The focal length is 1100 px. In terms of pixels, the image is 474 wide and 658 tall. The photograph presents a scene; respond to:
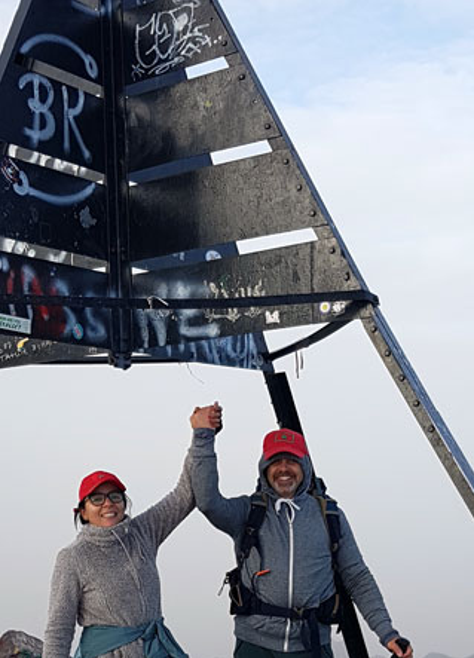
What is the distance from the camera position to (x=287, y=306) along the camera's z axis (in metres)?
7.54

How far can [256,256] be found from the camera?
7683mm

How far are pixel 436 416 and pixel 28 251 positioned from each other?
2.88 m

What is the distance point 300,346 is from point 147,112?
82.4 inches

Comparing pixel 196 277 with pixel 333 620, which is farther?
pixel 196 277

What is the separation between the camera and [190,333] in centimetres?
770

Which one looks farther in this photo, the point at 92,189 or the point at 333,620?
the point at 92,189

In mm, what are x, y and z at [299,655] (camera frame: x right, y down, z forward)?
(351, 1830, 6075)

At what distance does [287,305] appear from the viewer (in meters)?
7.47

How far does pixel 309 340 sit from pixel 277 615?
2.78 m

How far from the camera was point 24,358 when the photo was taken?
8524mm

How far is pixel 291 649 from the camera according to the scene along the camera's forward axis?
6.03 m

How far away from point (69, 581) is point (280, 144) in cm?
349

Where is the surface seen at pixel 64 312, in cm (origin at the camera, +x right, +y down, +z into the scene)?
(-113, -11, 720)

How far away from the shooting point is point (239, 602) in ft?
20.3

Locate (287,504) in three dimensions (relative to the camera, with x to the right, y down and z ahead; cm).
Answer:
(29, 101, 631)

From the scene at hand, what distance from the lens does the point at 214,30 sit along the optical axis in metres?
7.85

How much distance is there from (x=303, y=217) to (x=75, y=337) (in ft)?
5.72

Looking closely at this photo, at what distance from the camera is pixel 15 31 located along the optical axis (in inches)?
291

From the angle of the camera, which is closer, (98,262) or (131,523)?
(131,523)

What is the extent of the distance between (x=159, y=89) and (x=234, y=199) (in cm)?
98
